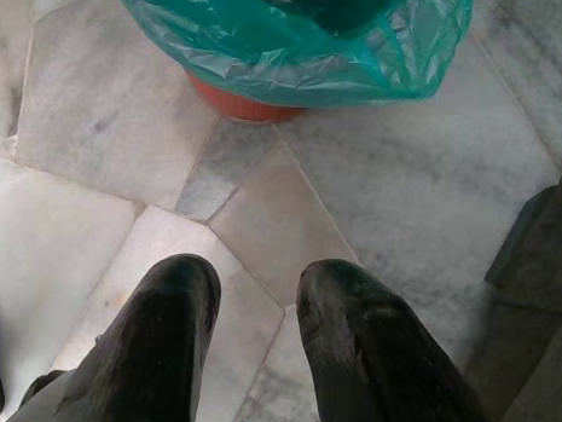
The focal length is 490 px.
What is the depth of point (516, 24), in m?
0.64
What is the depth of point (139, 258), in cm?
63.8
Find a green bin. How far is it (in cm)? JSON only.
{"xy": [296, 19], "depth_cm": 35.7}
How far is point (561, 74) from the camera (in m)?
0.64
